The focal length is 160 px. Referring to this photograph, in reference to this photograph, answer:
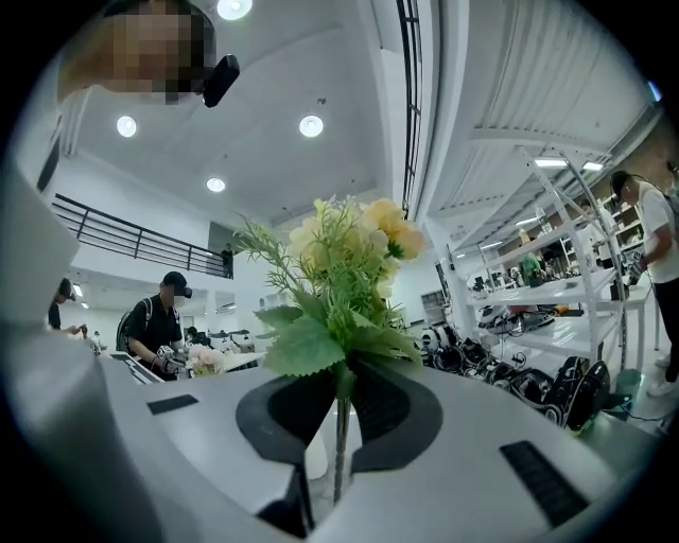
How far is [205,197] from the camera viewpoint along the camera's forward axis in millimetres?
4130

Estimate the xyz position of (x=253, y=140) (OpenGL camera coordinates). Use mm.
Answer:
(-2495, 3694, -3317)

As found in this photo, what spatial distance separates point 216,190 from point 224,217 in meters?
1.57

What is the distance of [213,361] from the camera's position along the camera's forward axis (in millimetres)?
347

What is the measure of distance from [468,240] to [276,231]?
809.7 cm

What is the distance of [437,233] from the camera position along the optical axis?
8.194 feet

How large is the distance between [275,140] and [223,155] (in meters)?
1.60

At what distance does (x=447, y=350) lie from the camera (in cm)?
190.4

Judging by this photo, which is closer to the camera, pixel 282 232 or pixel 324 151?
pixel 324 151

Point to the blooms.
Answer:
(345,255)

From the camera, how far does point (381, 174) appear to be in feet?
18.33

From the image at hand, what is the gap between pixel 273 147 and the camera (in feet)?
12.33

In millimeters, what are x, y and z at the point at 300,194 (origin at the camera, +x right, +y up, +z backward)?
(-1729, 3232, -6021)

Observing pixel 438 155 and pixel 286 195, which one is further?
pixel 286 195

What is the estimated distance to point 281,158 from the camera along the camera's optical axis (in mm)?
4199

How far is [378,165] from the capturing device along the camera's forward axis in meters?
5.27

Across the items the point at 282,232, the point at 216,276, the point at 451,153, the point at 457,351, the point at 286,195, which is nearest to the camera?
the point at 451,153

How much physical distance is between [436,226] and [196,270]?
20.018 feet
